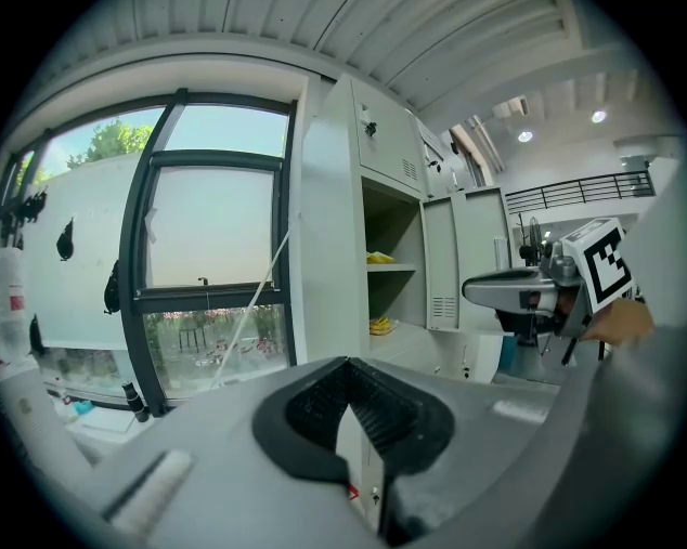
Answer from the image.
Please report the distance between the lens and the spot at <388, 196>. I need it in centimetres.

around 46.5 centimetres

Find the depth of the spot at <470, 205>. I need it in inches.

around 15.0 inches

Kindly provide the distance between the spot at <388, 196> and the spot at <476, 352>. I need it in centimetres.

around 99.9 centimetres

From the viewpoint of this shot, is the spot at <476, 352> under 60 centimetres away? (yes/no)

no

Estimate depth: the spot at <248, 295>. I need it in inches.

around 32.1 inches

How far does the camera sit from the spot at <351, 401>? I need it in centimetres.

around 9.8 centimetres

